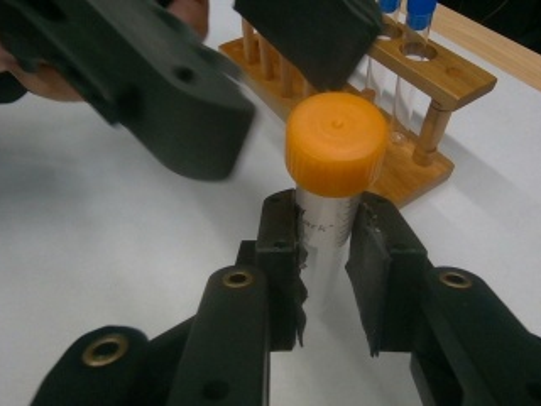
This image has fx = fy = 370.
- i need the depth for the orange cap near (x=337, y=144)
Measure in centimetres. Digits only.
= 6.4
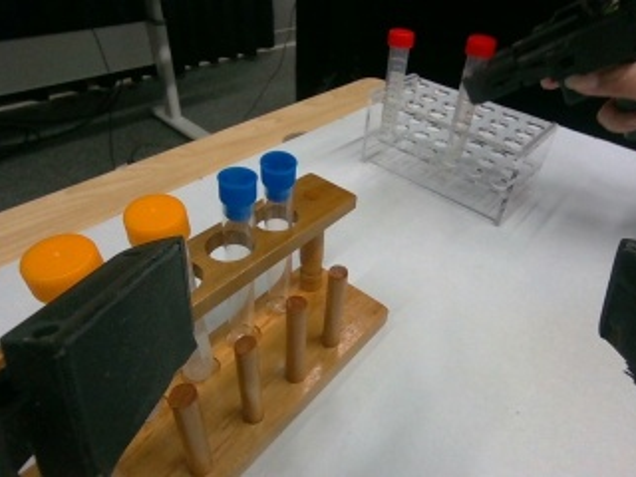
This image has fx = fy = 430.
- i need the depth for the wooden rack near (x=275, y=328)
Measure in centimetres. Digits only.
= 25.5
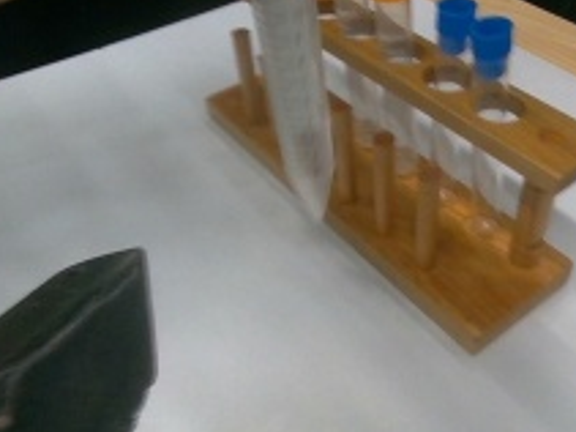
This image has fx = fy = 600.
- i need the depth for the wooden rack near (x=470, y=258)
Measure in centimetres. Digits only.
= 27.5
